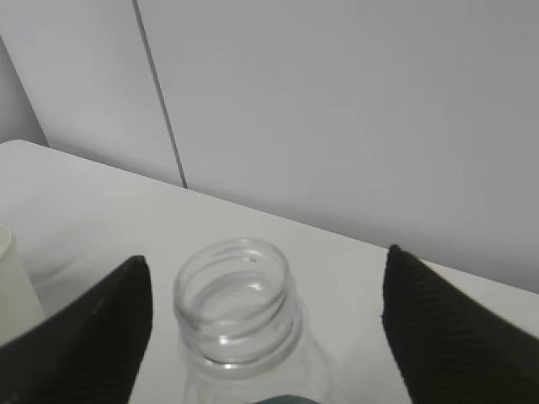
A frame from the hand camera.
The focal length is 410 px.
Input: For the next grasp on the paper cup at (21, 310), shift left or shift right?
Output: left
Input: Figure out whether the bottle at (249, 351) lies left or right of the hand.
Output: left
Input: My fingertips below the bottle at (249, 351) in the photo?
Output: no
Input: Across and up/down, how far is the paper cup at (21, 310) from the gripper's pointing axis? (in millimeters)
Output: 186 left / 145 down
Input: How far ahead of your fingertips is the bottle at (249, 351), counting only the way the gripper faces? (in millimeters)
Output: 115
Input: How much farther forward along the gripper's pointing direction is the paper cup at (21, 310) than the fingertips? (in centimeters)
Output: 15.6
